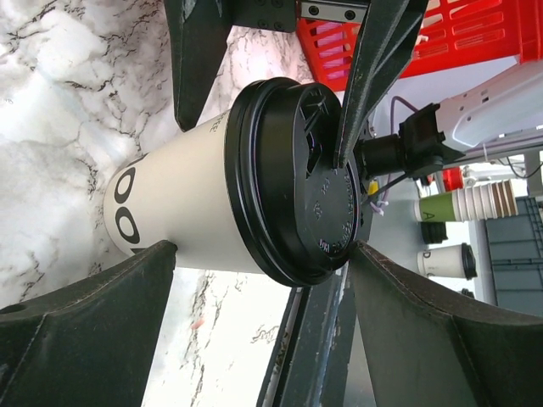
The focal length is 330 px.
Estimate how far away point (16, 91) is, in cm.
15.2
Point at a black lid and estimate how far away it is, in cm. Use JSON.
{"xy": [294, 205], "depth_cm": 10.9}
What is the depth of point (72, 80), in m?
0.174
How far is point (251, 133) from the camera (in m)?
0.112
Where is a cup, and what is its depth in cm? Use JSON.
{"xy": [246, 191], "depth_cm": 11.1}
